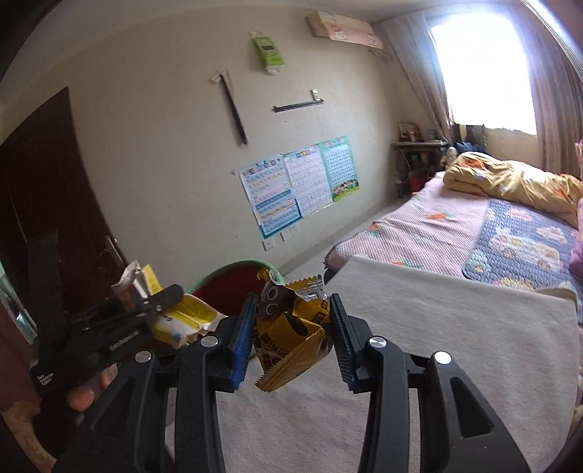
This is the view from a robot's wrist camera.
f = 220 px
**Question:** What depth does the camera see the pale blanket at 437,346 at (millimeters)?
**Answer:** 240 millimeters.

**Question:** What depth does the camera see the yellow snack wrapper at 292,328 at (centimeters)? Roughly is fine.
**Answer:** 10 centimeters.

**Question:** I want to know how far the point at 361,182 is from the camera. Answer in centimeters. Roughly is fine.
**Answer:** 219 centimeters.

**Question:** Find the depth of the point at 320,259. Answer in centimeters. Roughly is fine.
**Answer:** 196 centimeters.

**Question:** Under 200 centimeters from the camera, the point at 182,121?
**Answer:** Yes.

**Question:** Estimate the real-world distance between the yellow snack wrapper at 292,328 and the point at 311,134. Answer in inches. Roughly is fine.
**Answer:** 75 inches.

